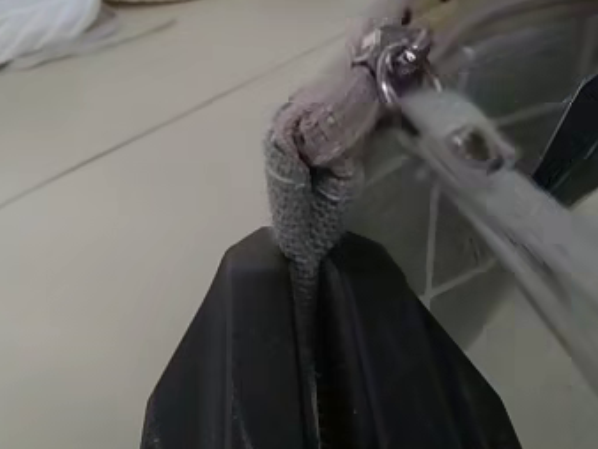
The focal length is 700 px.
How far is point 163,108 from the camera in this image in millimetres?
334

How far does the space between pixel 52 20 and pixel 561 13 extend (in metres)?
0.332

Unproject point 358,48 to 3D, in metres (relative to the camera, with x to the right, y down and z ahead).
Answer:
(0.007, -0.021, 0.083)

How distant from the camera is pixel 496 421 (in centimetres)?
6.6

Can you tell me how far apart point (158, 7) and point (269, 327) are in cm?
42.3

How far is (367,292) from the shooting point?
7.4 centimetres

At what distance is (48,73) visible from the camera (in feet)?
1.226

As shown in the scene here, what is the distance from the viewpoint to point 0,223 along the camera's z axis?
0.259m

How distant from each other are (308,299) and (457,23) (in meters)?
0.046

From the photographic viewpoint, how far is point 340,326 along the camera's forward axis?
72mm

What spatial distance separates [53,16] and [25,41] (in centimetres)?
2.1

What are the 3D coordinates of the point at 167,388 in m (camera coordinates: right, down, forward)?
(-0.013, 0.016, 0.068)

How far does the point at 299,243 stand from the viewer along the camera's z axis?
0.081 meters

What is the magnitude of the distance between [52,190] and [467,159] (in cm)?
22.8

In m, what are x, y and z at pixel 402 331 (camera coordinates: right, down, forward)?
(0.010, 0.010, 0.070)

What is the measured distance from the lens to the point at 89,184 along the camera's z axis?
0.279m

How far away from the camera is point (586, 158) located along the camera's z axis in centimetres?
9.9
